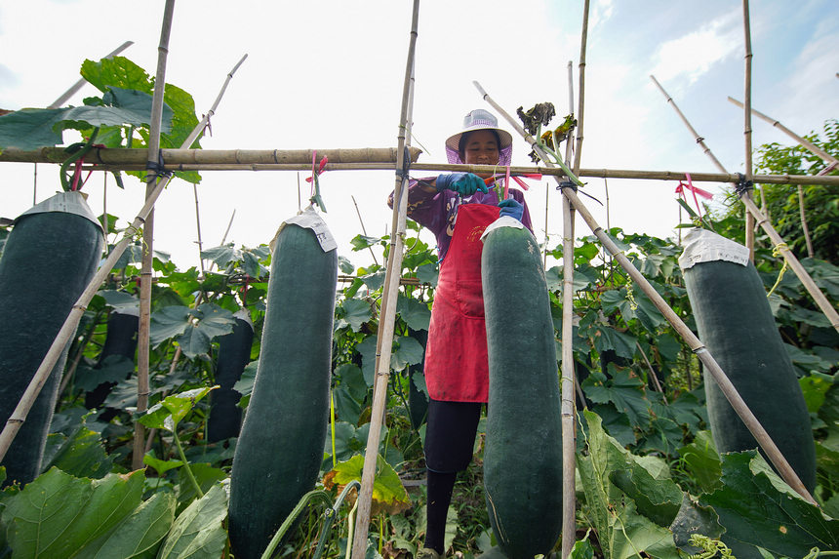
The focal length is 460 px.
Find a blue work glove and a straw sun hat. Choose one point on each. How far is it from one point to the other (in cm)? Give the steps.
Blue work glove: pixel (461, 183), depth ≈ 190.8 cm
Straw sun hat: pixel (480, 124), depth ≈ 220.6 cm
Difference in the image plane ≈ 36.2 cm
Depth difference = 220.6 - 190.8 = 29.8 cm
Distance = sqrt(difference in the image plane^2 + depth difference^2) = sqrt(36.2^2 + 29.8^2) = 46.9 cm
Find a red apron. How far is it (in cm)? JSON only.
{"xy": [459, 315], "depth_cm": 197.8}
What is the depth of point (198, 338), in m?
2.519
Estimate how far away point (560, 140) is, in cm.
187.2
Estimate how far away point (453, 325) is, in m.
1.969
